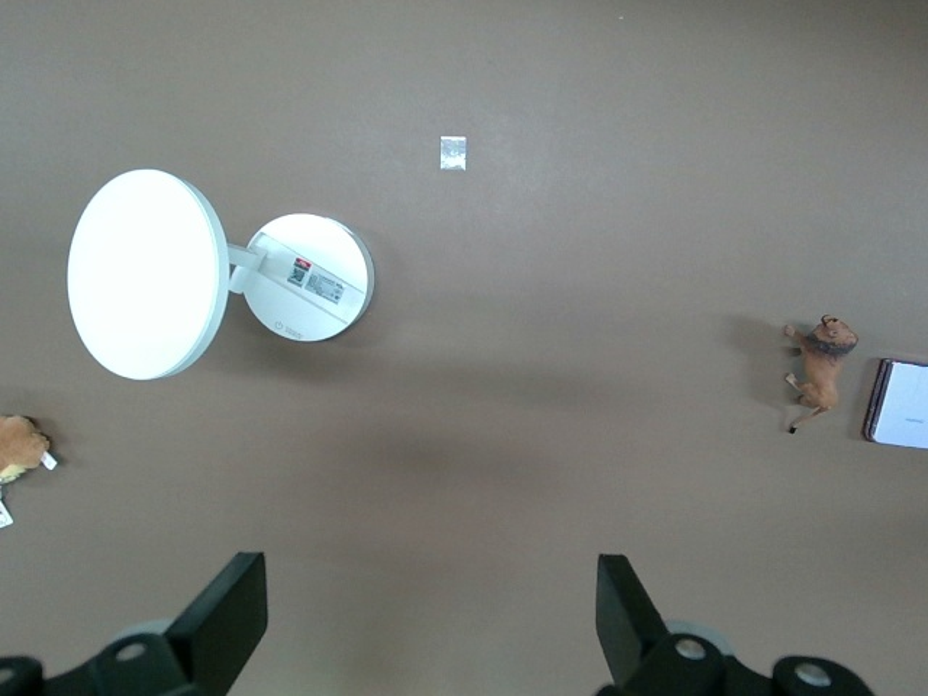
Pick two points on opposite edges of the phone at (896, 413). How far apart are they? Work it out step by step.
Physical span: about 9.0 cm
Edge pixels: (893, 446), (903, 359)
Span in pixels = sqrt((903 - 893)^2 + (446 - 359)^2) = 88 px
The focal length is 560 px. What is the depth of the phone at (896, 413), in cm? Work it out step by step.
Distance = focal length * physical span / span in pixels = 560 * 9.0 / 88 = 57.3 cm
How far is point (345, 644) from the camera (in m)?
0.625
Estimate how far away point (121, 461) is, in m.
0.584
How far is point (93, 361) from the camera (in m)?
0.564
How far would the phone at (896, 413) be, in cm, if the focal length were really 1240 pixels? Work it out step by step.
Distance = focal length * physical span / span in pixels = 1240 * 9.0 / 88 = 126.8 cm
